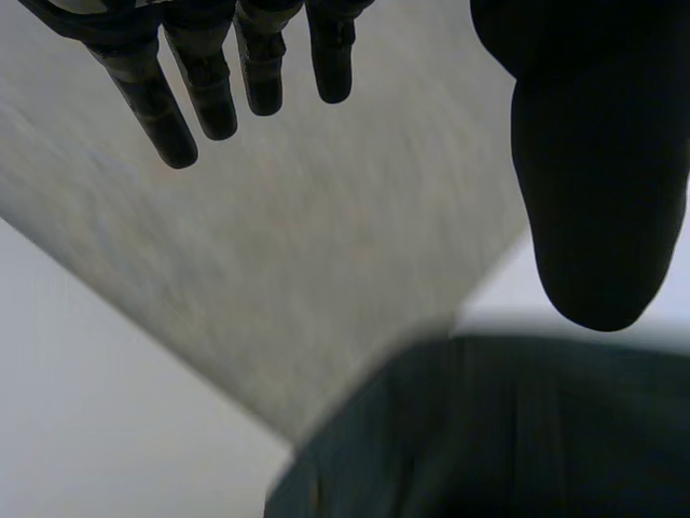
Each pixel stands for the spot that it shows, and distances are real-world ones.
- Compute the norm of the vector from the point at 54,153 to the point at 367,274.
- 0.408 m
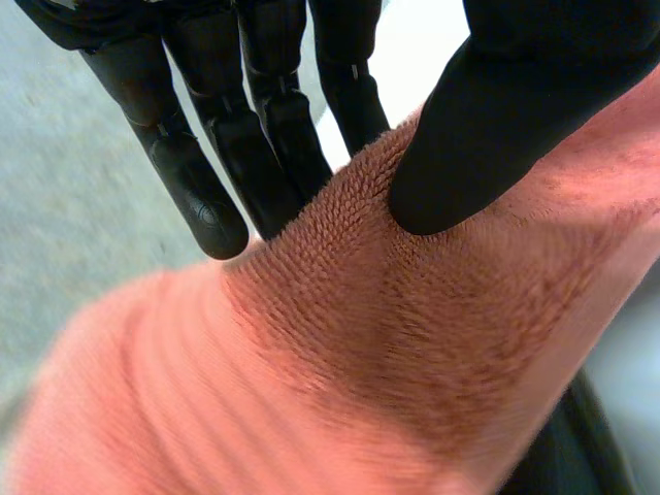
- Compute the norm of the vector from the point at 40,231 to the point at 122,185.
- 0.109 m
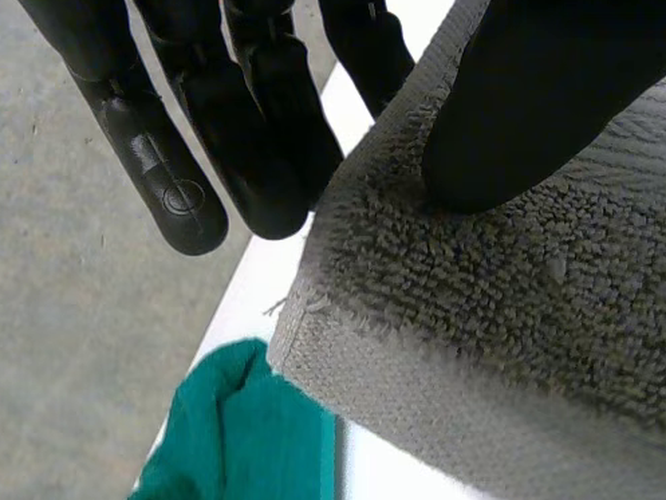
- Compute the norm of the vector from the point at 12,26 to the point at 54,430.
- 0.428 m
